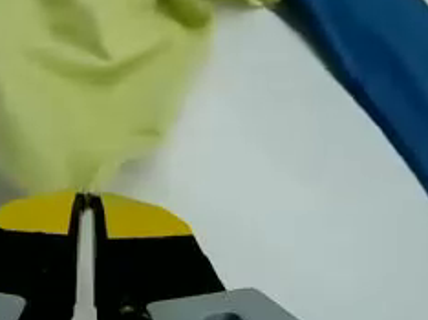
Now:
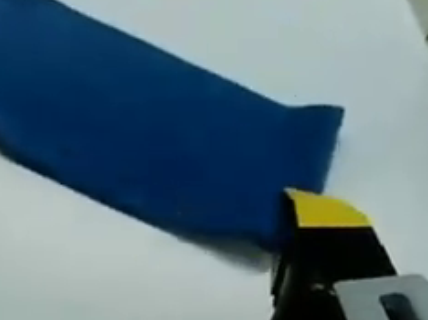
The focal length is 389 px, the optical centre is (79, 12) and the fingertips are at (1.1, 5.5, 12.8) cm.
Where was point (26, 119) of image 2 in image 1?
[359, 44]
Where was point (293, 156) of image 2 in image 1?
out of view
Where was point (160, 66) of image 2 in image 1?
out of view
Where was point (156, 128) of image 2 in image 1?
out of view
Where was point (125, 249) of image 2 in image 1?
[403, 202]
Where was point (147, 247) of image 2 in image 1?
[419, 209]
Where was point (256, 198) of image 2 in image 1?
out of view
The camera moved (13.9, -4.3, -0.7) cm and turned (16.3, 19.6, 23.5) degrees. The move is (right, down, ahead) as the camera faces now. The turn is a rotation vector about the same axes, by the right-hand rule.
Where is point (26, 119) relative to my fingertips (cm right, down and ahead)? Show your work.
Match in image 1: (359, 44)
Lens distortion: too large to triangulate
Depth by eye ≈ 24.0 cm
Right of the camera ≈ -3.4 cm
Down from the camera ≈ 6.9 cm
From the fingertips = (right, down, depth) − fingertips = (-3.4, 6.9, 24.0) − (1.1, 5.5, 12.8) = (-4.5, 1.4, 11.2) cm
Between the fingers? no
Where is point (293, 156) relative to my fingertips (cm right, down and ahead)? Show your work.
Match in image 1: out of view, so can't triangulate
Depth by eye ≈ 17.8 cm
Right of the camera ≈ 11.6 cm
Down from the camera ≈ 7.8 cm
From the fingertips = (right, down, depth) − fingertips = (11.6, 7.8, 17.8) − (1.1, 5.5, 12.8) = (10.5, 2.3, 5.0) cm
Between the fingers? no
